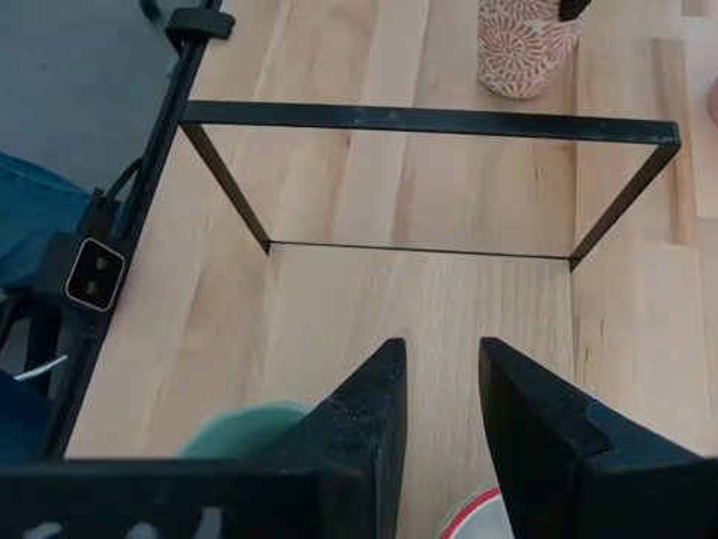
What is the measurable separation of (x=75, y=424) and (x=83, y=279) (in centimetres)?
10.1

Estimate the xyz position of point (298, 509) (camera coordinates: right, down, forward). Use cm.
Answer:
(-0.4, 1.8, 3.6)

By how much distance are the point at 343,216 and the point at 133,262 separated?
0.538 ft

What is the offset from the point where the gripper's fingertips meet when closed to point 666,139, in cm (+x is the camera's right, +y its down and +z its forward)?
(9.9, -7.0, 7.0)

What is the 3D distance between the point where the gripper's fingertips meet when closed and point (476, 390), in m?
0.19

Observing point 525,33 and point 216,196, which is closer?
point 525,33

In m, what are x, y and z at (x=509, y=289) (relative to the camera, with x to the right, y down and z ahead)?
(0.096, 0.013, 0.302)

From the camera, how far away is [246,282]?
37.1cm

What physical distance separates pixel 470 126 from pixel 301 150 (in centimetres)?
24.2

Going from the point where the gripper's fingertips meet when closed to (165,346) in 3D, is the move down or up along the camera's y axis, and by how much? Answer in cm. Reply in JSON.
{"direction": "down", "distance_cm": 3.6}

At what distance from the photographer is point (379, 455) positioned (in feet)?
0.20

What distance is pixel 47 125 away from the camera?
4.730ft

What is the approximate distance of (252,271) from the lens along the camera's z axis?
37.4 centimetres

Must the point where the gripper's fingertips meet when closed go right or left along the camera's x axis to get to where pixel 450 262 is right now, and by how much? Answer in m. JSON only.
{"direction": "right", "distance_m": 0.040}

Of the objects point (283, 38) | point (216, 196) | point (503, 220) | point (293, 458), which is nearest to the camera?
point (293, 458)

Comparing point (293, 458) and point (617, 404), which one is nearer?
point (293, 458)

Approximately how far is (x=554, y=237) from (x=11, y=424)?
75.4cm

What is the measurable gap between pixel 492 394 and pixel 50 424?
359mm

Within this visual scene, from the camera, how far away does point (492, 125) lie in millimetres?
187

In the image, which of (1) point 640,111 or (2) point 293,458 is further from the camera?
(1) point 640,111

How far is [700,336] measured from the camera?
321mm

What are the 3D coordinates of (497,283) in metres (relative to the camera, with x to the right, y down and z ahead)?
(0.089, 0.009, 0.304)

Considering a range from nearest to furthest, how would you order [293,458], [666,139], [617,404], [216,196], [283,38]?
1. [293,458]
2. [666,139]
3. [617,404]
4. [216,196]
5. [283,38]

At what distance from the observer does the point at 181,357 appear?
1.169 feet

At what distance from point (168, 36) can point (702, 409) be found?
53.5 cm

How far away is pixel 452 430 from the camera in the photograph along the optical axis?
27.7cm

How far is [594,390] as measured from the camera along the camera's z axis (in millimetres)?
316
